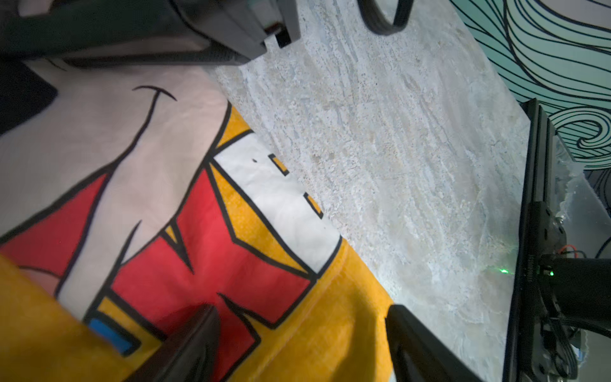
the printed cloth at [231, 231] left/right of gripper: left
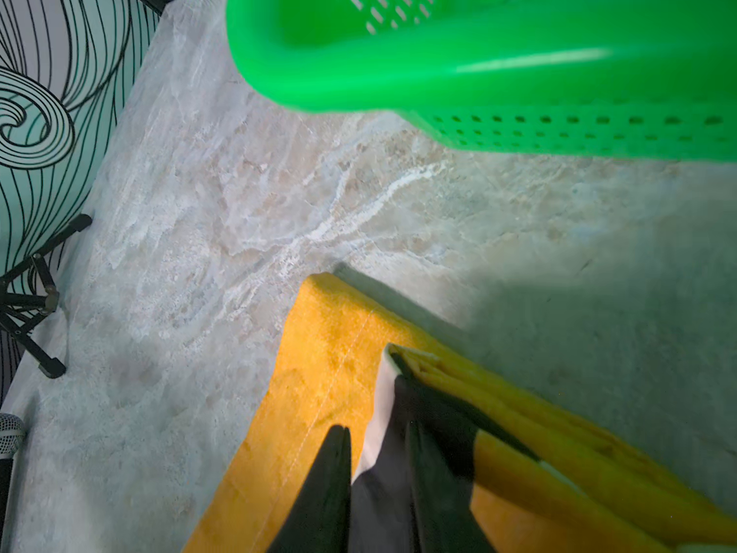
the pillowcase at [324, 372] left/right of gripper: left
